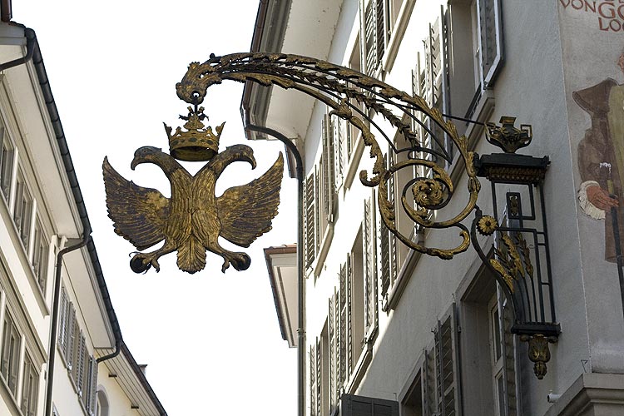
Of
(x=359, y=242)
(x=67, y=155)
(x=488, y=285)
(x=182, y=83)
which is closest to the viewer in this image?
(x=182, y=83)

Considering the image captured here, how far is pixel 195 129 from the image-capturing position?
7922 millimetres

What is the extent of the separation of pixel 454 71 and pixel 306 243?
11681mm

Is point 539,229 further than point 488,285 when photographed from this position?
No

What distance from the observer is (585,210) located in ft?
25.9

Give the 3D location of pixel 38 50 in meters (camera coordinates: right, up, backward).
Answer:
(-3.42, 1.97, -18.02)

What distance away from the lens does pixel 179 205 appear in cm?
787

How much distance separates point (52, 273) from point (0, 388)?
15.4ft

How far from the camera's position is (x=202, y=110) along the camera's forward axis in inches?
316

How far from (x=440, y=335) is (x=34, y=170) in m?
11.3

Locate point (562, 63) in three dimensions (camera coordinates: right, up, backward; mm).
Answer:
(1450, 835, -8320)

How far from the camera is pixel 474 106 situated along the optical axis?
10703 mm

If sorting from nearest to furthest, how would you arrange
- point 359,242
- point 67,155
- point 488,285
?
1. point 488,285
2. point 359,242
3. point 67,155

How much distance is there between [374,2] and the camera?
1689 centimetres

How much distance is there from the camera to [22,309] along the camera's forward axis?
69.0ft

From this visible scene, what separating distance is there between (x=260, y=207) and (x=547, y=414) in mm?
1962

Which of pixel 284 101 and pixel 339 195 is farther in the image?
pixel 284 101

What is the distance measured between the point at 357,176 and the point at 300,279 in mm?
5873

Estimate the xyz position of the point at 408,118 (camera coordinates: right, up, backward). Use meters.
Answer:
(0.97, 0.89, -14.35)

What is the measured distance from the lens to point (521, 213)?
27.9 feet

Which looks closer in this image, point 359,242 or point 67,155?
point 359,242

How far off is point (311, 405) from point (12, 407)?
4.35m

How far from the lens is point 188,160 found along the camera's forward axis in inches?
313
